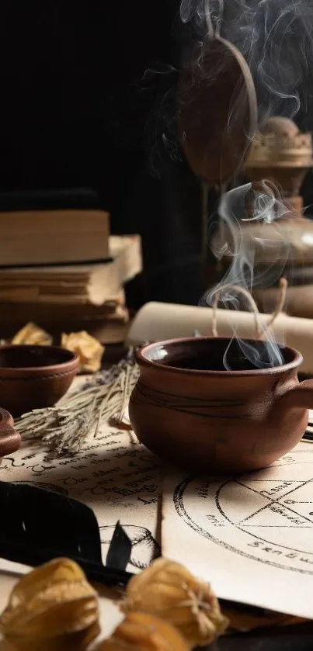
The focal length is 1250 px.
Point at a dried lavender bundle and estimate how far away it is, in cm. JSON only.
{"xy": [83, 410], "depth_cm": 91.9}
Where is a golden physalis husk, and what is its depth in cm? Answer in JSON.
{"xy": [85, 350], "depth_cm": 108.1}
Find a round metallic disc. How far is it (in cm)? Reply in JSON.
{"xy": [217, 109], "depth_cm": 115.5}
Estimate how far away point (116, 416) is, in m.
0.921
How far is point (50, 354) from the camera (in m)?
0.954
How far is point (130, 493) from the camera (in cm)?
79.2
